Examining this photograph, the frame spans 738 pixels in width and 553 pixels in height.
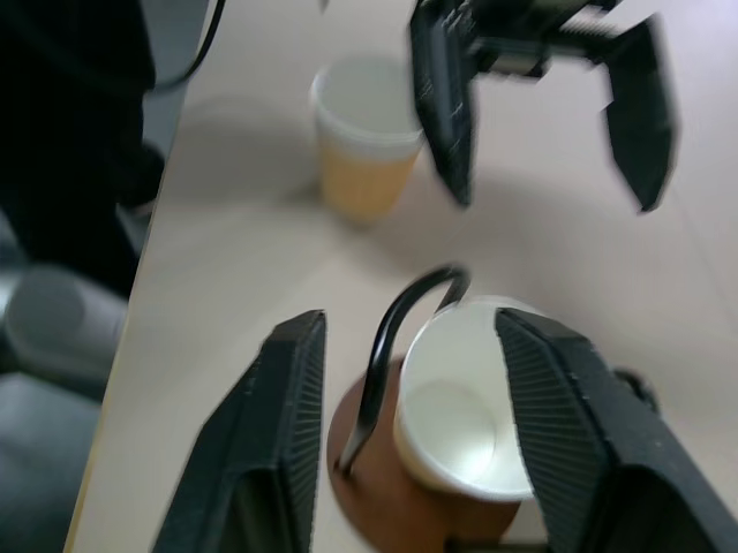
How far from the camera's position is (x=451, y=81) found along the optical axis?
14.8cm

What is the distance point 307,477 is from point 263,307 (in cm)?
20.6

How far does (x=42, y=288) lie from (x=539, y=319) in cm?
37.8

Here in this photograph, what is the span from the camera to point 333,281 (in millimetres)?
283

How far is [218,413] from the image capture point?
0.218 ft

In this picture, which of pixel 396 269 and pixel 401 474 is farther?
pixel 396 269

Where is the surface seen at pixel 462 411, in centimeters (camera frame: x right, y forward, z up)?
(5.5, 24.8, -7.4)

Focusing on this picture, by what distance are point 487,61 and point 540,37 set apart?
0.070 feet

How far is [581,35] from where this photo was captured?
0.180m

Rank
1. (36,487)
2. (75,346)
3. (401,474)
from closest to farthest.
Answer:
1. (401,474)
2. (75,346)
3. (36,487)

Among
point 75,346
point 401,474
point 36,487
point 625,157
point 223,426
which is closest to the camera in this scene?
point 223,426

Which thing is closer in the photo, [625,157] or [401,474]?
[625,157]

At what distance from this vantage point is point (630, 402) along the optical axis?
64 mm

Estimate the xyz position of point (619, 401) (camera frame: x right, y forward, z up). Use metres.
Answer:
(0.037, 0.064, -0.018)

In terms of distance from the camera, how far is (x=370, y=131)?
27.8 cm

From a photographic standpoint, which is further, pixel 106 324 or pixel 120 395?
pixel 106 324

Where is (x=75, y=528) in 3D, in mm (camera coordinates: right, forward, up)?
(-130, 203, -114)

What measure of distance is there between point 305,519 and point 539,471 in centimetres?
4.0

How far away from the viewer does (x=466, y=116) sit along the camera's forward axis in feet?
0.476

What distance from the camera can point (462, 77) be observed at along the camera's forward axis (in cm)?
15.0

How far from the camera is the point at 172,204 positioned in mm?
295

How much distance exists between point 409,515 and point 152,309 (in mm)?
177

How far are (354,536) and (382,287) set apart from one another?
5.41 inches
